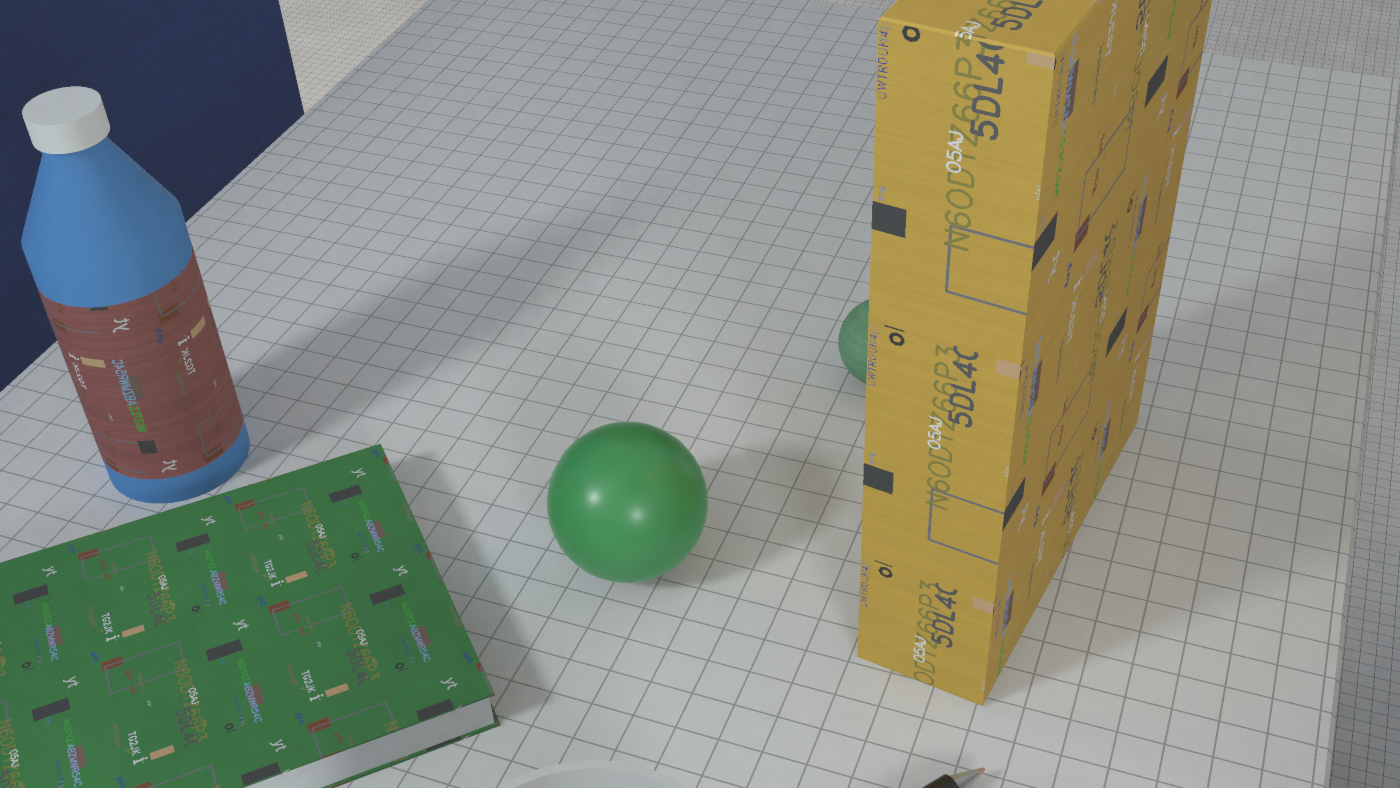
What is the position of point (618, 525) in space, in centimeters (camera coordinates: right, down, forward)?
(-3.2, 5.2, 63.1)

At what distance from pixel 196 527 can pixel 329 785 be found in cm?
14.4

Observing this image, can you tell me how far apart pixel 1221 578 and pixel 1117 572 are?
1.66 inches

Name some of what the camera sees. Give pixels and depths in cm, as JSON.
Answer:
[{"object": "bottle", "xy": [128, 308], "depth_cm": 65.7}]

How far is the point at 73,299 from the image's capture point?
65.1 centimetres

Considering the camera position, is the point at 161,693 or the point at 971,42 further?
the point at 161,693

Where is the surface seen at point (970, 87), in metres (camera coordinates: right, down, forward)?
(0.077, -0.087, 0.457)

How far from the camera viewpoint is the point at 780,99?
97.9 centimetres

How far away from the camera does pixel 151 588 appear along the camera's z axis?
65.7 cm

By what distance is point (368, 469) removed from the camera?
70.7cm

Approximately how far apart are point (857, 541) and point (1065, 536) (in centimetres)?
8.7

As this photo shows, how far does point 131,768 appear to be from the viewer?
587mm

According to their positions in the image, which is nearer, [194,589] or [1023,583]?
[1023,583]

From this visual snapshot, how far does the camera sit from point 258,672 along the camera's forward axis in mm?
620

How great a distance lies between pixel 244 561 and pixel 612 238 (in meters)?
0.293

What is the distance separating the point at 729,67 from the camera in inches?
39.84

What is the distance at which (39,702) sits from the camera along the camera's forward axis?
0.613 meters
